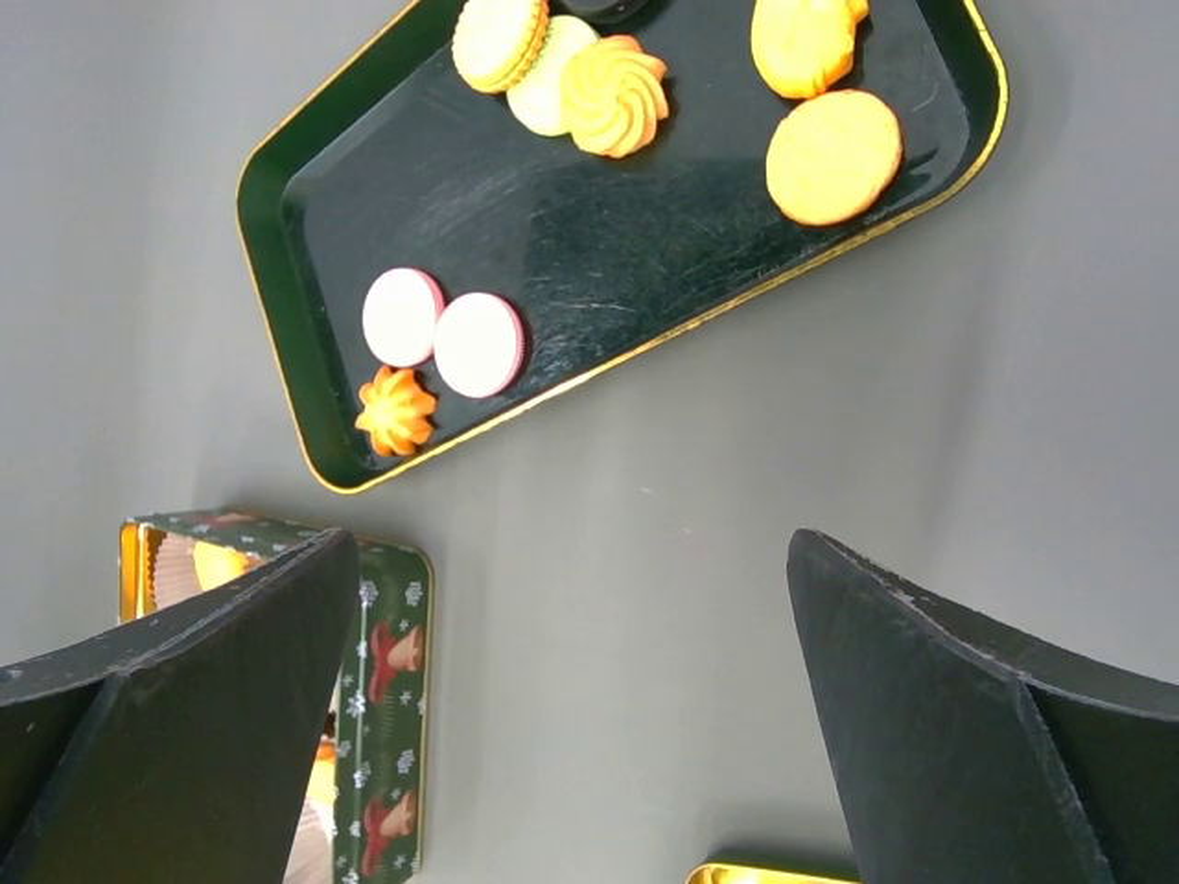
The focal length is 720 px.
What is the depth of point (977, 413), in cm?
22.8
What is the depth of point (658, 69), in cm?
26.5
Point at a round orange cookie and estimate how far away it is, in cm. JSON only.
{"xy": [833, 157], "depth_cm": 23.4}
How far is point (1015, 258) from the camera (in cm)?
22.2
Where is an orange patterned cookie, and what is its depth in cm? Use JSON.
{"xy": [612, 83], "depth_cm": 26.2}
